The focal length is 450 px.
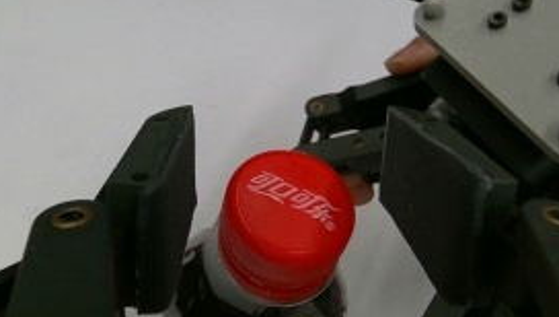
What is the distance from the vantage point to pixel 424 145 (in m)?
0.093

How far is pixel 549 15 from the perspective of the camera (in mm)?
122

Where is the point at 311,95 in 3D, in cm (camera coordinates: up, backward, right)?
(5.4, -38.2, 2.7)

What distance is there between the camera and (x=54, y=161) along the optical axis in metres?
0.306

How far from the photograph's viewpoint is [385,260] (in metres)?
0.314

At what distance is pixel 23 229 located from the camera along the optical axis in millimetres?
278

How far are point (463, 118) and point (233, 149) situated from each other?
212 mm

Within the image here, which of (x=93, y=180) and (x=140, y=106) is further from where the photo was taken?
(x=140, y=106)

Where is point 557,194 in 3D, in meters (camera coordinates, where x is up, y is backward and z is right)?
(-0.012, -0.149, 0.090)

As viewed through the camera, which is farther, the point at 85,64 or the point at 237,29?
the point at 237,29

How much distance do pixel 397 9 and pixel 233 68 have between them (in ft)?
0.653

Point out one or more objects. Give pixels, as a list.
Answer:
- red cap (288, 223)

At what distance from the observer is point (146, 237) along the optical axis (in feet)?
0.251

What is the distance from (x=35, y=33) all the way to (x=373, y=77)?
11.61 inches

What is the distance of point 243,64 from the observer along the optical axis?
386 mm

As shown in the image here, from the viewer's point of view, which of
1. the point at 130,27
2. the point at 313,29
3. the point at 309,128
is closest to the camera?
the point at 309,128

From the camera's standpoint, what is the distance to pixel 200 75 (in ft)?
1.219

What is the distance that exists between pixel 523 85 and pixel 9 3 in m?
0.413
